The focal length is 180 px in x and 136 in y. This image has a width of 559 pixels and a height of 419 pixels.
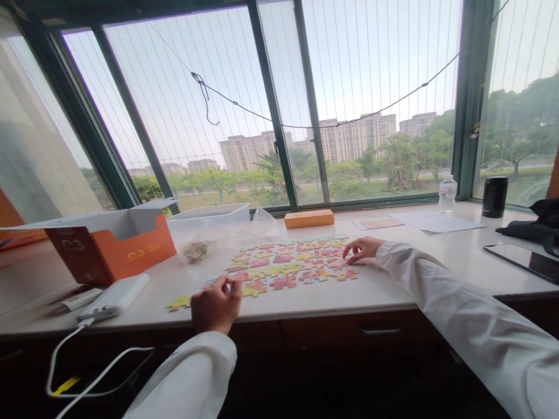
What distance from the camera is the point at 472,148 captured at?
2.608 feet

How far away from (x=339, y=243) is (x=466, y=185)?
3.141 feet

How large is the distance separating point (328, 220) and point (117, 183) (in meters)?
1.162

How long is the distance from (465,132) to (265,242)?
121.4 centimetres

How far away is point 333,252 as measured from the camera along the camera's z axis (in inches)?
21.29

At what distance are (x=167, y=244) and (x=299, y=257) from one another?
0.489 m

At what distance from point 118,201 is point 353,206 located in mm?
1324

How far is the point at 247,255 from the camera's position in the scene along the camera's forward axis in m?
0.636

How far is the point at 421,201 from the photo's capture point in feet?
3.112

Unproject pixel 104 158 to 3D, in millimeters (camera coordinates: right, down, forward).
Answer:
(-893, -359, 1143)

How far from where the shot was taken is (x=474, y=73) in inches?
25.86

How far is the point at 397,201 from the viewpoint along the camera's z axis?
945 millimetres

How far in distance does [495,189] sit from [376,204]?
504 millimetres

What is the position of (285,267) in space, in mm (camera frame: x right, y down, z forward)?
(21, 208, 511)

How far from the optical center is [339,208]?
102.7 cm

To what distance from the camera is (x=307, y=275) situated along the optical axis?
449 millimetres

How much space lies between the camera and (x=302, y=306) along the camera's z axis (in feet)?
1.171

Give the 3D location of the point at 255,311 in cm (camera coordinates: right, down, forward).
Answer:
(-4.3, 26.2, 38.0)
